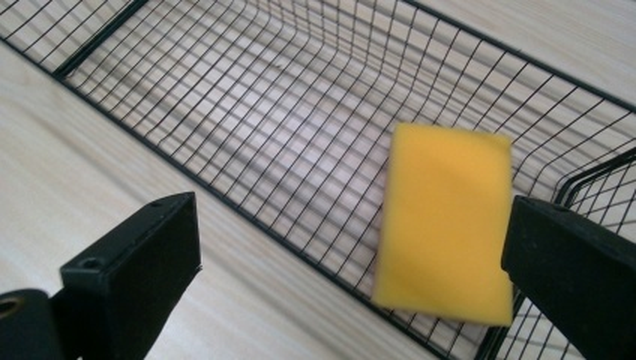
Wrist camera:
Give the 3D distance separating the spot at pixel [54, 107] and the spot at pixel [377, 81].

They're about 25.1 centimeters apart.

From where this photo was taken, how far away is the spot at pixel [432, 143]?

19.1 centimeters or so.

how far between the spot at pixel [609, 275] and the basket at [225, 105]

approx 23.4 centimeters

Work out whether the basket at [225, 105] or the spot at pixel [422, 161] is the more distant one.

The basket at [225, 105] is the more distant one.

